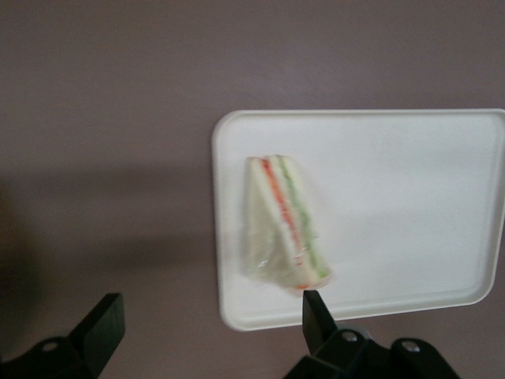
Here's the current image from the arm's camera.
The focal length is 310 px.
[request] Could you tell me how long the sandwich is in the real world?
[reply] Roughly 14.6 cm.
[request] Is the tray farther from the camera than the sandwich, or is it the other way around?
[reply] The tray lies farther out.
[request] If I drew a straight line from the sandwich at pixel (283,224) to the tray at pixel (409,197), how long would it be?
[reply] approx 18.8 cm
